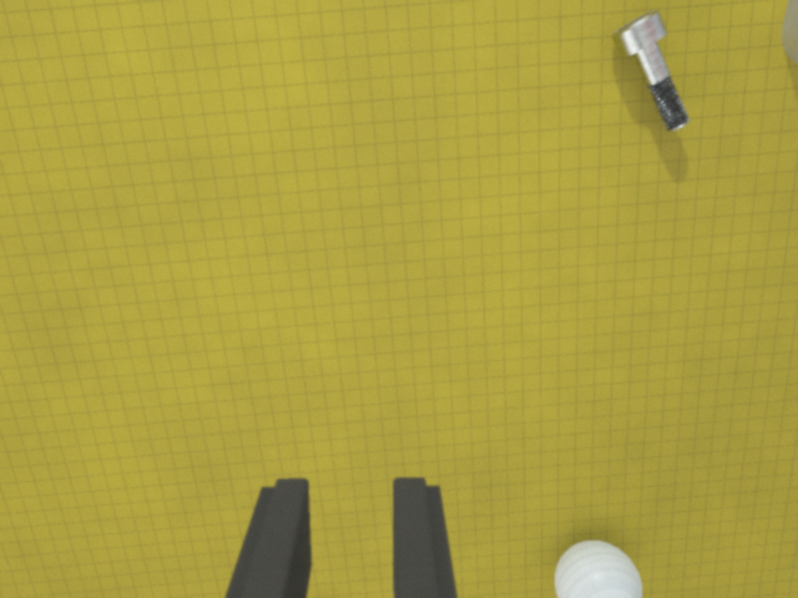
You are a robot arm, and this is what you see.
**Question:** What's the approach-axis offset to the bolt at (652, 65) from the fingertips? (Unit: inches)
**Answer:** 5.9 inches

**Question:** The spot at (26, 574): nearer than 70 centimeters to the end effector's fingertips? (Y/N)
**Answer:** Y

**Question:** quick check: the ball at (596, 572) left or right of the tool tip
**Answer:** right

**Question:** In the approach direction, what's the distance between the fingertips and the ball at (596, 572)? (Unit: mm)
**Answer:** 139 millimeters

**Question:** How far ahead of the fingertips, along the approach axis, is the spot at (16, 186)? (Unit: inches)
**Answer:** 6.4 inches

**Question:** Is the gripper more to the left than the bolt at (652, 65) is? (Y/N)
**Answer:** Y

